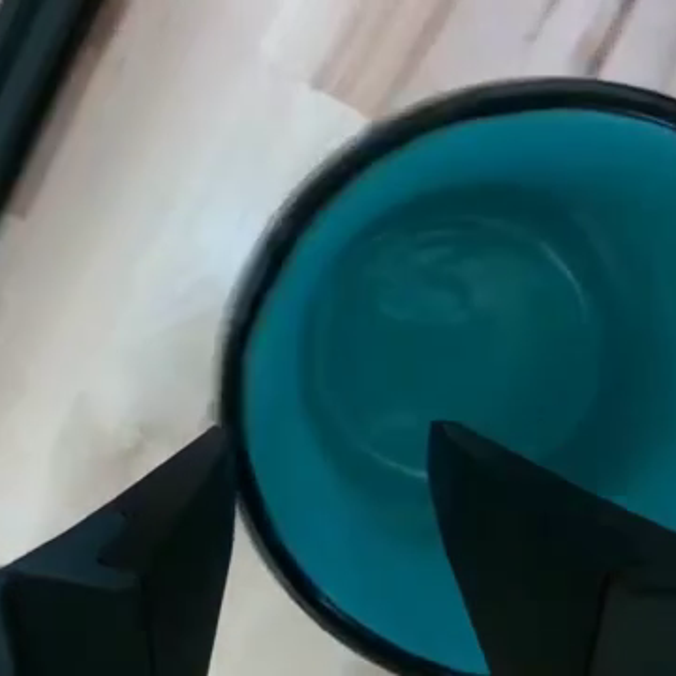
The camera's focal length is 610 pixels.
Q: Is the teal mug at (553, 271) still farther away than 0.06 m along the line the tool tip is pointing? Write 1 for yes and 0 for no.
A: 1
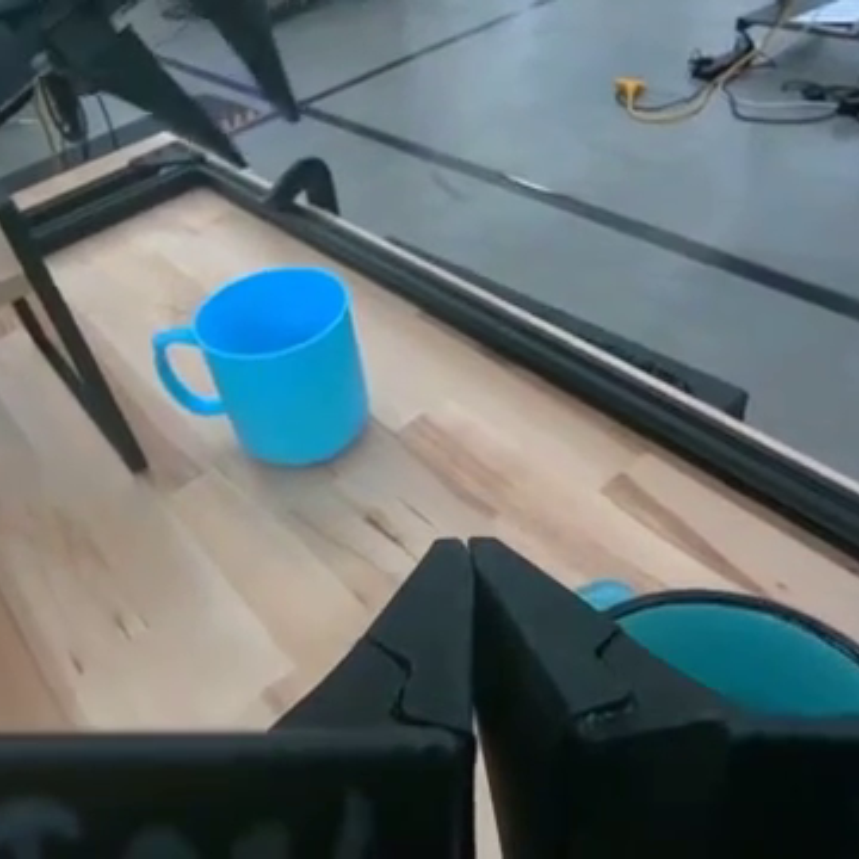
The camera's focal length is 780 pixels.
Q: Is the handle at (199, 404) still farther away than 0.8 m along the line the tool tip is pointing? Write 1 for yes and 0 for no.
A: 0
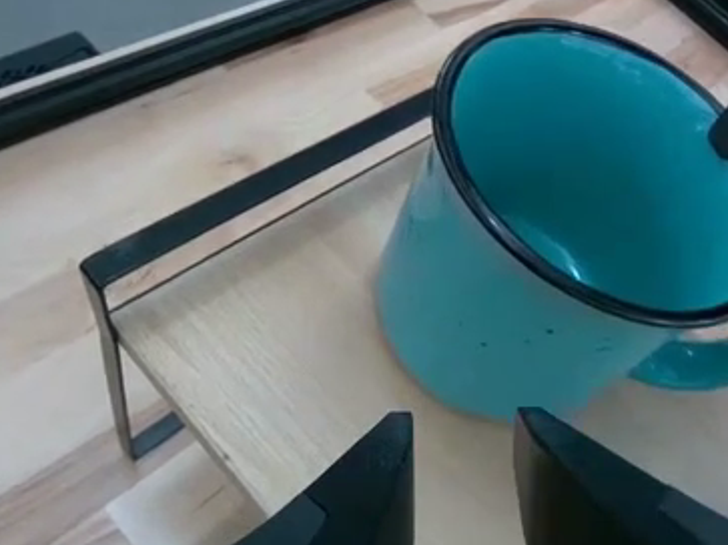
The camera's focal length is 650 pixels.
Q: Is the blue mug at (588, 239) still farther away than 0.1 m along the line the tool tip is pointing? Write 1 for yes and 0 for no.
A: 1
